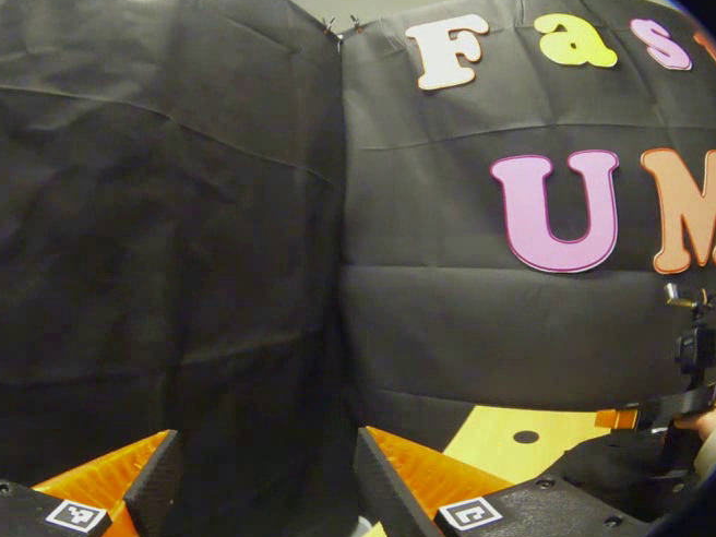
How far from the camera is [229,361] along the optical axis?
0.468 m

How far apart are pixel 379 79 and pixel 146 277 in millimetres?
947

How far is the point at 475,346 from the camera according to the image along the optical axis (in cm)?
77.4

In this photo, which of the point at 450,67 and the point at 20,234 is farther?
the point at 450,67

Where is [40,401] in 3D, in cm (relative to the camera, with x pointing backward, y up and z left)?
(-22.4, -16.8, 32.0)

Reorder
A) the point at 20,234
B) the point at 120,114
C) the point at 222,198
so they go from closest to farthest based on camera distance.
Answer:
the point at 20,234
the point at 120,114
the point at 222,198

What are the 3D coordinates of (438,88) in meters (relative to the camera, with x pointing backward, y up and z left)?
(-0.847, 0.562, -0.260)

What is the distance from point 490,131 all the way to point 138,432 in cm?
98.9

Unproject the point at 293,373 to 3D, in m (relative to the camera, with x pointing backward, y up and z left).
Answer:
(-0.633, -0.232, 0.117)

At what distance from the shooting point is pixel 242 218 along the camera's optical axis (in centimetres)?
55.0

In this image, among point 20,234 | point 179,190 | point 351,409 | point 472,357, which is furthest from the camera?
point 351,409

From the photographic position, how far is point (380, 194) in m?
0.916

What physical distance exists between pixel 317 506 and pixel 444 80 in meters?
1.349

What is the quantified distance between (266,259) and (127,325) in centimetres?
30.2

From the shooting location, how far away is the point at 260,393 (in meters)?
0.534

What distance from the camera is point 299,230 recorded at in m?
0.702

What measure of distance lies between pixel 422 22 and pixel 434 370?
1.172m

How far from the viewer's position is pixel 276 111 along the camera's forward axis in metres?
0.653

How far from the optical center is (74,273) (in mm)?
280

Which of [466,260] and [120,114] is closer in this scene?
[120,114]

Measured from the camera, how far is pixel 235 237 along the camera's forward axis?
530 mm

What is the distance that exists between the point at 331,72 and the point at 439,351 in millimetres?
950

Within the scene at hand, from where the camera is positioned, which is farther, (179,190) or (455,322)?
(455,322)
